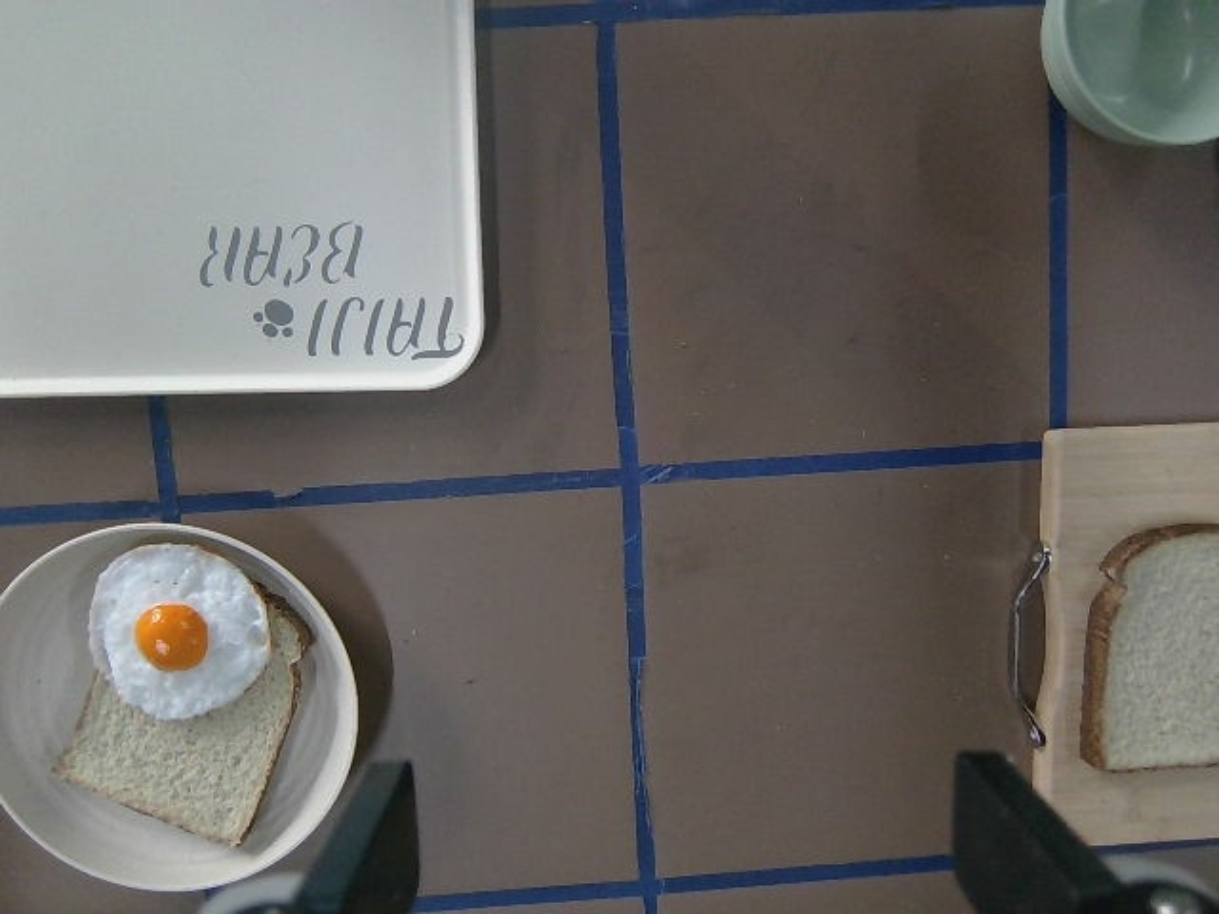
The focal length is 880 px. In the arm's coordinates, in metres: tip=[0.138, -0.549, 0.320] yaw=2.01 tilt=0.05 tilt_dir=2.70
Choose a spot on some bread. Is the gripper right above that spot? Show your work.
Bread: pixel (1153, 617)
Going straight down, the gripper lands at: (616, 528)
Gap right in the image ≈ 0.288 m
Gap up in the image ≈ -0.053 m
Image right, in the arm's axes = (cos(yaw), sin(yaw)) = (cos(2.01), sin(2.01)) = (-0.425, 0.905)
Image up, in the arm's axes = (-sin(yaw), cos(yaw)) = (-0.905, -0.425)
Move = gap right × image right + gap up × image up = 0.288 × (-0.425, 0.905) + (-0.053) × (-0.905, -0.425) = (-0.074, 0.283) m
Target = tip + move = (0.138, -0.549) + (-0.074, 0.283) = (0.064, -0.266) m
Length of the move = √((-0.074)² + 0.283²) = 0.293 m
Lined up (within 0.02 m)? 0.293 ≥ 0.02, so no
